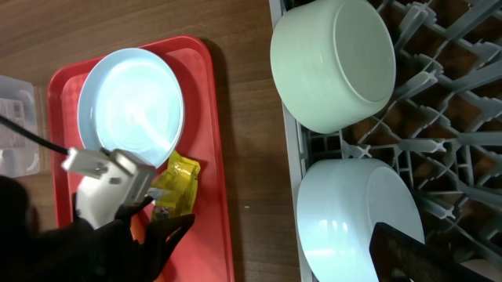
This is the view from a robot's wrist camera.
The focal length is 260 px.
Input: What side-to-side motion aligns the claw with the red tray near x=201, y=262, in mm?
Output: 66 mm left.
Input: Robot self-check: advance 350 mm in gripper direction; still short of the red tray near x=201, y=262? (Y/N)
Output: N.
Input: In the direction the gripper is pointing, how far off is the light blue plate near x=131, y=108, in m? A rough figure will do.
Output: 0.29 m.
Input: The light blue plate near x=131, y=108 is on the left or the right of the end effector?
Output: Left.
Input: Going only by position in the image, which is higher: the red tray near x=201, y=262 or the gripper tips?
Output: The gripper tips.
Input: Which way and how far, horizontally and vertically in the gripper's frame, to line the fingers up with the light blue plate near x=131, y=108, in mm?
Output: 176 mm left and 42 mm down.
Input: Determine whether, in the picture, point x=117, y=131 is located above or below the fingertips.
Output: Above.
